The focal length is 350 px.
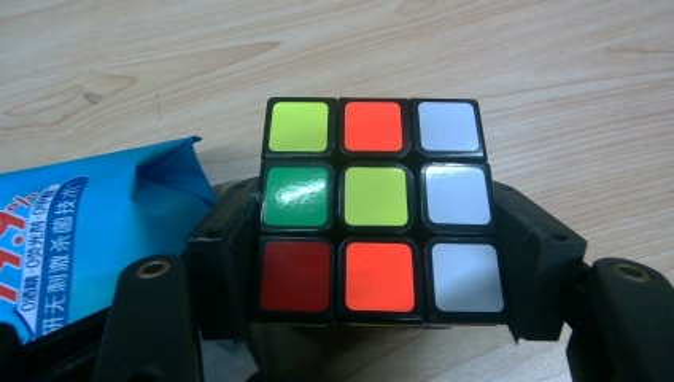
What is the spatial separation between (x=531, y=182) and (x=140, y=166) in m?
0.141

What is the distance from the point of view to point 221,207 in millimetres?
83

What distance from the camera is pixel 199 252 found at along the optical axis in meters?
0.068

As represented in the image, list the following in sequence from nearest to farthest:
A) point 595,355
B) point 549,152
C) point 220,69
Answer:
point 595,355
point 549,152
point 220,69

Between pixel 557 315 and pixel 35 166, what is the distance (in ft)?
0.660

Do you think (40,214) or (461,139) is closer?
(40,214)

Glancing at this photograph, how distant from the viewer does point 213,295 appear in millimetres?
71

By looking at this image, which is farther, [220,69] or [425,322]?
[220,69]

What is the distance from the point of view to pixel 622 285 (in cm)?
6.1

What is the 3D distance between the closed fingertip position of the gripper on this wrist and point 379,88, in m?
0.074

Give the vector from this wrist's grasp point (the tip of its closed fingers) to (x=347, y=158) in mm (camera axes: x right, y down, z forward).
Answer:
(-7, -17, -19)

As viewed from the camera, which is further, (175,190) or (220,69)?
(220,69)

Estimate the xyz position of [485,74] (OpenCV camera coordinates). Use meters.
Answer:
(0.070, -0.056, 0.163)

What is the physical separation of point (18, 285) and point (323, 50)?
0.147 meters

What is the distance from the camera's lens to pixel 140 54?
17.3 centimetres

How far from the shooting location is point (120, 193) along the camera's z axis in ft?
0.247

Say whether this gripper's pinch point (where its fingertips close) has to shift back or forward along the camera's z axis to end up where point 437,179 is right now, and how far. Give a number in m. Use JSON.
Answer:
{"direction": "back", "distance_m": 0.021}

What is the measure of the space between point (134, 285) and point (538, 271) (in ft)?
0.259

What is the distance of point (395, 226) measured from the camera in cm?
8.8

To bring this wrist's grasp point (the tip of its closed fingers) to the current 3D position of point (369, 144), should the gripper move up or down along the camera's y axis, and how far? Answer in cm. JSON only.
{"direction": "up", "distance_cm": 2.1}

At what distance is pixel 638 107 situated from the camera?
0.154m

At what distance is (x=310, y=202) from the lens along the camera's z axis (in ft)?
0.296

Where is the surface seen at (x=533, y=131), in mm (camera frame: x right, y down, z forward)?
(86, -27, 151)

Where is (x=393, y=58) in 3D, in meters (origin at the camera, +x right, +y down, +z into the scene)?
(0.027, -0.065, 0.168)

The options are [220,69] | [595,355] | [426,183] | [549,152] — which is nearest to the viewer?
[595,355]

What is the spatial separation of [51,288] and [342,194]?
6.5cm

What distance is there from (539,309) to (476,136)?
0.155ft
